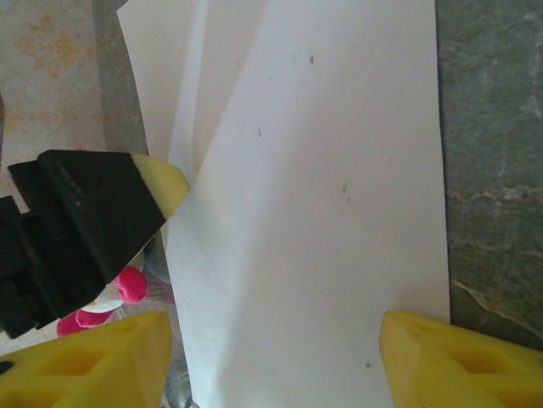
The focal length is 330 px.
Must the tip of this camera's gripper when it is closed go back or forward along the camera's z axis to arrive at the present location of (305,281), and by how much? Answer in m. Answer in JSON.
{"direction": "forward", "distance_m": 0.034}

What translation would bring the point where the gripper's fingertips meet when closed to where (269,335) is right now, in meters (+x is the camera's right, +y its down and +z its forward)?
(-0.003, 0.028, 0.062)

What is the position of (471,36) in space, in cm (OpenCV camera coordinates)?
(4.1, -3.4, 6.8)

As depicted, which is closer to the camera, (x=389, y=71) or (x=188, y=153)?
(x=389, y=71)

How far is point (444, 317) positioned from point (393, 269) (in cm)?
1.7

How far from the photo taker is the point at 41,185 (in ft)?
0.44

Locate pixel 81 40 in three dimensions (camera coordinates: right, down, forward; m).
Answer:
(-0.204, -0.170, 0.347)

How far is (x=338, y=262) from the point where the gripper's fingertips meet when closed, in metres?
0.03

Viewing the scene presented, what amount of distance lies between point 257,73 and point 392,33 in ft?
0.19

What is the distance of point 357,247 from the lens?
10.3cm

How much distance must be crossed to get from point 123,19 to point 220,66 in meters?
0.14

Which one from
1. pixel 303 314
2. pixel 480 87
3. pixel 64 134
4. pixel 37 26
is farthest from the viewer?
pixel 64 134

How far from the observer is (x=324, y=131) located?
105mm

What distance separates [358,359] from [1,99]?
1.331ft

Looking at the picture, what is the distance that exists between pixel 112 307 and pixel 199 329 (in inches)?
3.98

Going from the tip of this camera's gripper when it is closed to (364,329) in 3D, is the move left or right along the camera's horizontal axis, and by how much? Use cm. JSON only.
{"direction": "right", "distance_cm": 2.9}

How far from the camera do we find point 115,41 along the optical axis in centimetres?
26.3

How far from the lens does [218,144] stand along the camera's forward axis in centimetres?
16.1

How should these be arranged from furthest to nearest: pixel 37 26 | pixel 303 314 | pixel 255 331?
pixel 37 26 > pixel 255 331 > pixel 303 314

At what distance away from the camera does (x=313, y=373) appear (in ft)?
0.44

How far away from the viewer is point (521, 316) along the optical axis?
7.0cm

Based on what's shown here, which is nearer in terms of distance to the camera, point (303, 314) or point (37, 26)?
point (303, 314)

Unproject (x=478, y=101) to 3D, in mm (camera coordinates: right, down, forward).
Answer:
(43, -21, 70)

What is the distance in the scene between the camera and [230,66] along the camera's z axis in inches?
5.55

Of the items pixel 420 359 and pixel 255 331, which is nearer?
pixel 420 359

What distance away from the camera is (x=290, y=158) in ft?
0.40

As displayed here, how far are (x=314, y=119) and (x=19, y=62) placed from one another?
36.2cm
